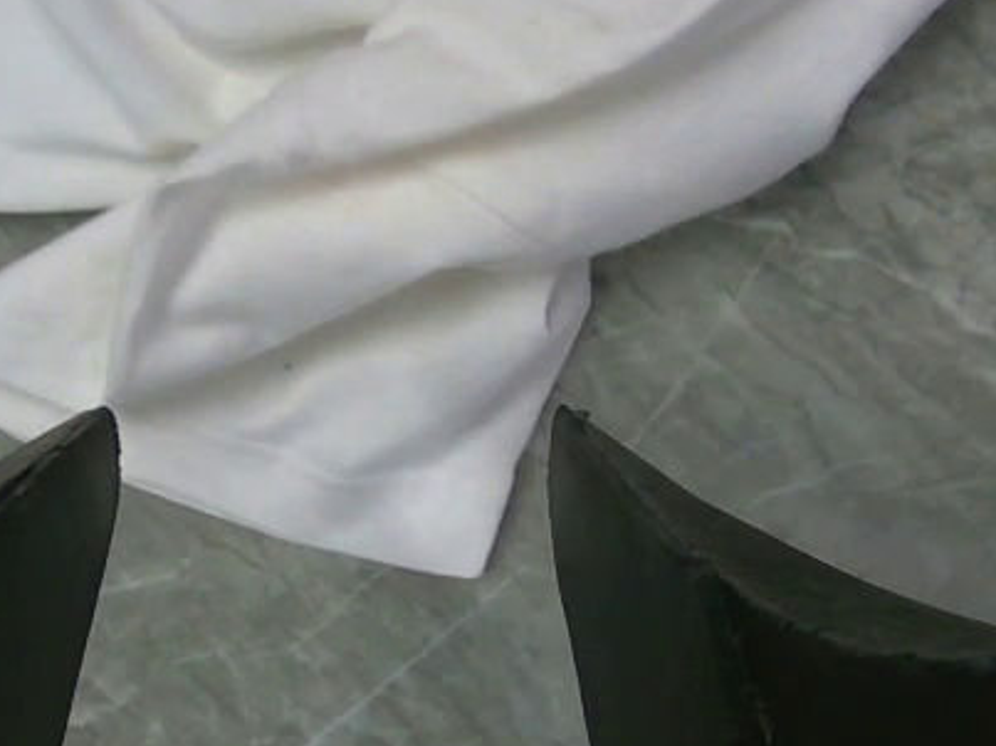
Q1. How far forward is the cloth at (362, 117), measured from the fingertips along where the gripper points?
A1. 6.2 centimeters

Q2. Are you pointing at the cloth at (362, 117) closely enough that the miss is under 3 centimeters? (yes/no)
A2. Yes

